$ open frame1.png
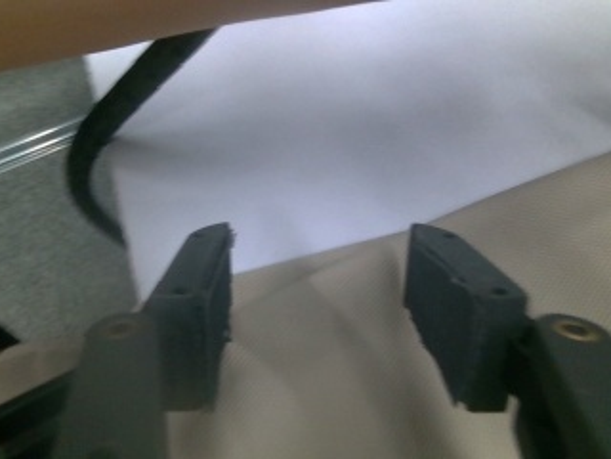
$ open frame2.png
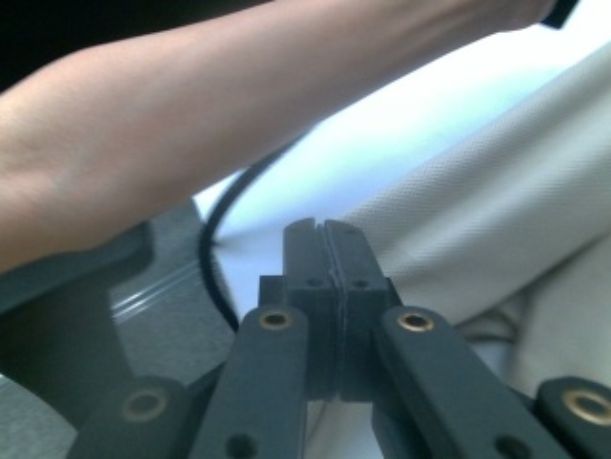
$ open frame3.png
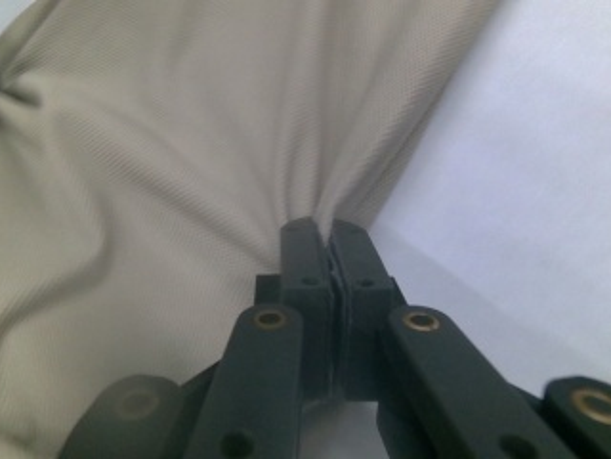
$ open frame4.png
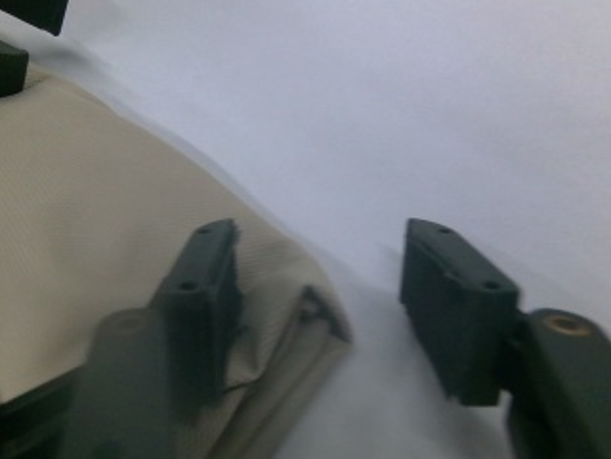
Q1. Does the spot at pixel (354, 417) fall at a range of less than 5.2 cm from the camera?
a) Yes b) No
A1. b

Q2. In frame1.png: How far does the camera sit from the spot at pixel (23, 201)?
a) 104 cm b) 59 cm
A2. a

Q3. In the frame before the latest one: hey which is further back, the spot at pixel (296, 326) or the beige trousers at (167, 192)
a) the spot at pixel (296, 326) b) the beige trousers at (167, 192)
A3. b

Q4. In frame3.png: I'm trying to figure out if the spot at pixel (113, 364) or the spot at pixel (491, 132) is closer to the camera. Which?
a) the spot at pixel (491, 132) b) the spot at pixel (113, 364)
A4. b

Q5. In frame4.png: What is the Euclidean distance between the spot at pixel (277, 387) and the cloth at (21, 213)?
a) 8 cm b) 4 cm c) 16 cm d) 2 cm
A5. a

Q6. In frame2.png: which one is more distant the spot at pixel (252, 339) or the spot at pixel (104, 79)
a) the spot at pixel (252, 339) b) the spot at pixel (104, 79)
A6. b

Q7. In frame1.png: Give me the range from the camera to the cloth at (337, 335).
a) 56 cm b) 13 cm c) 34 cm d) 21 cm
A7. b

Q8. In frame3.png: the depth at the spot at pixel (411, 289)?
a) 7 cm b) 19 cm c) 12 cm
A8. c

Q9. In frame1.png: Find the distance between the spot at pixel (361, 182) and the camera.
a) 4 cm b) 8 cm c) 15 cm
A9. c

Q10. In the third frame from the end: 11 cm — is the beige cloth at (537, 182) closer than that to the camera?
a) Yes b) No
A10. b

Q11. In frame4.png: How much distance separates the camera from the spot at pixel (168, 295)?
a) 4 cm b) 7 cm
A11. b

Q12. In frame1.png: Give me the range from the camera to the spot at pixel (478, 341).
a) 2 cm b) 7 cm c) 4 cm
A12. b

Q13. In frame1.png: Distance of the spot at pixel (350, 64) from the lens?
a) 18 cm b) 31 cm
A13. a

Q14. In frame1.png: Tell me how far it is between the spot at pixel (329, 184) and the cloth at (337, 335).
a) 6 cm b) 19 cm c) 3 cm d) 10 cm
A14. a

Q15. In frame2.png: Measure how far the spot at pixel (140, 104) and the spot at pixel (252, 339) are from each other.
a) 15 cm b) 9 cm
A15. a

